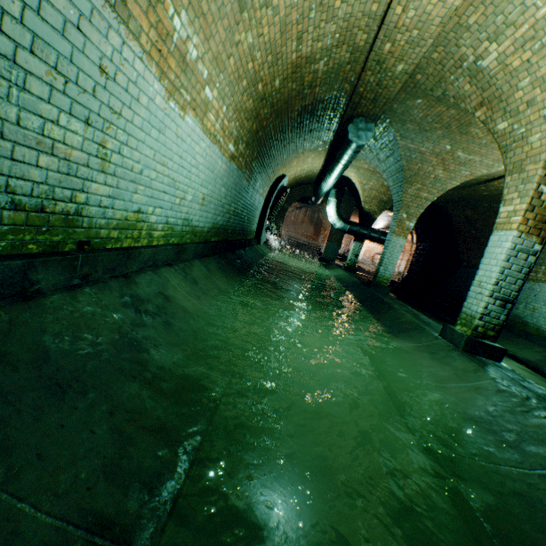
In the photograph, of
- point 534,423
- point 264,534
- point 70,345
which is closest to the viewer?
point 264,534

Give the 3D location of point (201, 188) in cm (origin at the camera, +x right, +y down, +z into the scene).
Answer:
(-112, -132, 444)

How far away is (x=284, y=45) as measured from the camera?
4.43 metres

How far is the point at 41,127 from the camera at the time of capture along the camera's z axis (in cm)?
166

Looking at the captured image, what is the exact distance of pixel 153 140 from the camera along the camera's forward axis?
110 inches

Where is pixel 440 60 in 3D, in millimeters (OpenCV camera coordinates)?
(2747, -3490, 4695)

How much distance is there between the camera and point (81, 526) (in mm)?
1001

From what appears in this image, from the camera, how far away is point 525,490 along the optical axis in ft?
6.40

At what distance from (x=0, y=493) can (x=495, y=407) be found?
12.4ft

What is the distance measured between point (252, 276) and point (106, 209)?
441 centimetres

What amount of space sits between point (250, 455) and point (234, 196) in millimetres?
5758

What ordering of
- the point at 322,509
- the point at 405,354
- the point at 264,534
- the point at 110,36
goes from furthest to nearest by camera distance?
the point at 405,354, the point at 110,36, the point at 322,509, the point at 264,534

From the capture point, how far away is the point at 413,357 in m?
4.16

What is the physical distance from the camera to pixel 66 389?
1.49 m

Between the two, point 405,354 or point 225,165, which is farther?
point 225,165

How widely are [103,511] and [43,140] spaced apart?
194 cm

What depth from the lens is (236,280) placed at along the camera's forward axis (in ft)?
18.2

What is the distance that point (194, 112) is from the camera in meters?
3.39

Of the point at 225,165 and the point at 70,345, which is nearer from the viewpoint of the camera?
the point at 70,345

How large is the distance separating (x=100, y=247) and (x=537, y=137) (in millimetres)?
5530

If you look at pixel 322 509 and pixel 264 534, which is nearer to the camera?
pixel 264 534

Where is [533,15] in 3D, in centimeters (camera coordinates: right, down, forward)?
(301, -297, 332)

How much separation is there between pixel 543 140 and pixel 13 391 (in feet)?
19.2
